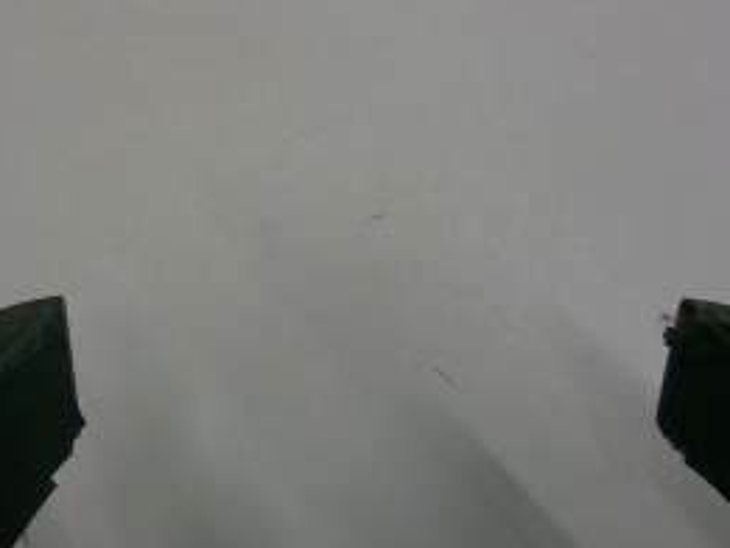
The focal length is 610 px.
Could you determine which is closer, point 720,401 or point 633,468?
point 720,401

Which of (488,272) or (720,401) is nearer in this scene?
(720,401)

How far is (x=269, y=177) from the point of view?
0.534 feet

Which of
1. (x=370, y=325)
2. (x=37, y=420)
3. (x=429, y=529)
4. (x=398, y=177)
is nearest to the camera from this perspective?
(x=37, y=420)

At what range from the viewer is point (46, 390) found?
0.245 ft

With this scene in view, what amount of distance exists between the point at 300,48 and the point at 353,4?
0.03m

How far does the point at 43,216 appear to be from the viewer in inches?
5.92

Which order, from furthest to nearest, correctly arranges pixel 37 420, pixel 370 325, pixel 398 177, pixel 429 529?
pixel 398 177 > pixel 370 325 > pixel 429 529 > pixel 37 420

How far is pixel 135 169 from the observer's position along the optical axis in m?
0.16

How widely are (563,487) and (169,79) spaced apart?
154mm

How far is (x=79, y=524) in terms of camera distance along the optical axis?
111mm

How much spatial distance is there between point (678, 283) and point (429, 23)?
11.4 centimetres

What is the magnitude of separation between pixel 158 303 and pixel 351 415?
0.171ft

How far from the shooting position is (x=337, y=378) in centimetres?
13.3

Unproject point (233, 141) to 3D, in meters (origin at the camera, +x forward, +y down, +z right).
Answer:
(0.169, -0.037, -0.037)

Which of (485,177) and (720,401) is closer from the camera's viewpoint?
(720,401)

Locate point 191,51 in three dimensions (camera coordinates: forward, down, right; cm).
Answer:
(19.0, -7.1, -5.5)

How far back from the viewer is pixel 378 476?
122 millimetres

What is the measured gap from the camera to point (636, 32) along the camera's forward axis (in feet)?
0.69

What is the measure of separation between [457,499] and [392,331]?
0.127 feet

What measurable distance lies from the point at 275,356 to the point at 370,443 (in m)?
0.03

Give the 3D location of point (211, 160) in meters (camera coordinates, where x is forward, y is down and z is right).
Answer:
(0.165, -0.031, -0.042)

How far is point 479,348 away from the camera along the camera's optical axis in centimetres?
14.0
